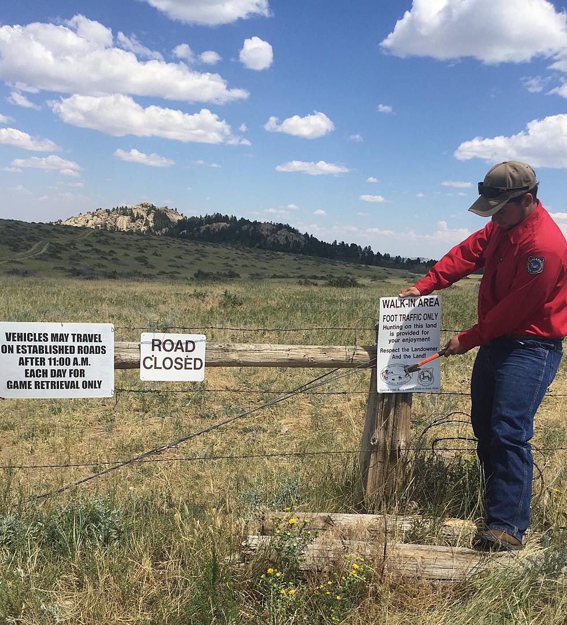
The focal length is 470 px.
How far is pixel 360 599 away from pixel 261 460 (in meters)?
2.52

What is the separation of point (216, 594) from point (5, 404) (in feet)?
18.2

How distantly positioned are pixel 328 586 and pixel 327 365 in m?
1.41

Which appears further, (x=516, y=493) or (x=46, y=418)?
(x=46, y=418)

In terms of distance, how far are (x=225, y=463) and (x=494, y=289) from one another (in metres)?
3.19

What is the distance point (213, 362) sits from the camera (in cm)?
330

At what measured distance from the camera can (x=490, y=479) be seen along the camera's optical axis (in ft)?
11.3

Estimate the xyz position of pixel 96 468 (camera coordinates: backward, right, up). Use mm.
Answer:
(-4977, -1964, -1633)

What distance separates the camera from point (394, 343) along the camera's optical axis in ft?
11.3

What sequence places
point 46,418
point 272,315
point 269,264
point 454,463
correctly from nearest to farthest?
point 454,463, point 46,418, point 272,315, point 269,264

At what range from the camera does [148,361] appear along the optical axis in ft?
10.5

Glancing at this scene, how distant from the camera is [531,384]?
3.04 m

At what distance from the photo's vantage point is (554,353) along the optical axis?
3.10 m

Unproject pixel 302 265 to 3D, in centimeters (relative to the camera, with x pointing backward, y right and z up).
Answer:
(-5619, 223, 555)

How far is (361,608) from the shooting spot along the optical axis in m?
2.58

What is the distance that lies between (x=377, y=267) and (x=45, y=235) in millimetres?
42658

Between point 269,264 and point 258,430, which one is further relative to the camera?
point 269,264

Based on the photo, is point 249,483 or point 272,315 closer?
point 249,483

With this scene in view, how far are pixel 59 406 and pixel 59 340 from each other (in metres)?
4.05

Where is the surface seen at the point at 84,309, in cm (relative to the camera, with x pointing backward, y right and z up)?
(-1281, -538, 9)

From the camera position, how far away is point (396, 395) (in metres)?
3.49

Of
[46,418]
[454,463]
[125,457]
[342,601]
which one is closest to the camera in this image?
[342,601]

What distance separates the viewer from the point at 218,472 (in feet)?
15.3
